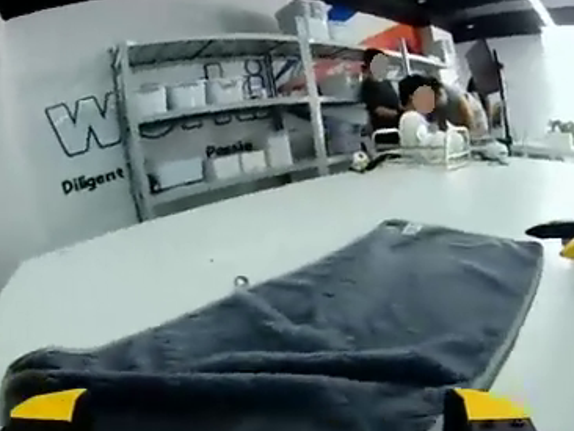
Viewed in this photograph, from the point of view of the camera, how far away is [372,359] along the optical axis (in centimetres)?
24.6

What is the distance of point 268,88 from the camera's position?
3.227 m

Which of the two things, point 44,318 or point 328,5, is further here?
point 328,5

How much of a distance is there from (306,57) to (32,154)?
2.393 m

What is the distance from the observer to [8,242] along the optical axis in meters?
1.935

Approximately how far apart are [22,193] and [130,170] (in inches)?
37.47

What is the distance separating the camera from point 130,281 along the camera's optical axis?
54.2 cm

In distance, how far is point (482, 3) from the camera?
12.092 ft

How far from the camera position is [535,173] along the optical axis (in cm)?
113.5

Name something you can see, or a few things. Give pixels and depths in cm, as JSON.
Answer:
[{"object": "grey towel", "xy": [292, 361], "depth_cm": 26.1}]

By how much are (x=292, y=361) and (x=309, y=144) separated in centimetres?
311.1

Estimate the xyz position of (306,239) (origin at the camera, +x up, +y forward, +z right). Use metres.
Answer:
(-0.046, 0.653, 0.039)

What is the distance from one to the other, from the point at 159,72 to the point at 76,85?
0.735 metres

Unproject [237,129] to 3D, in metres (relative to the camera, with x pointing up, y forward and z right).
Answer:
(0.832, 3.097, -0.463)

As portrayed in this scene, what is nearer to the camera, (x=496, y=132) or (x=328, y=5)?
(x=496, y=132)

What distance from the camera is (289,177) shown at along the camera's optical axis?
11.065 feet

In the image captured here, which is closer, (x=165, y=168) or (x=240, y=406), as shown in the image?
(x=240, y=406)

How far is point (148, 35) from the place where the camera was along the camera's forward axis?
247.6 cm
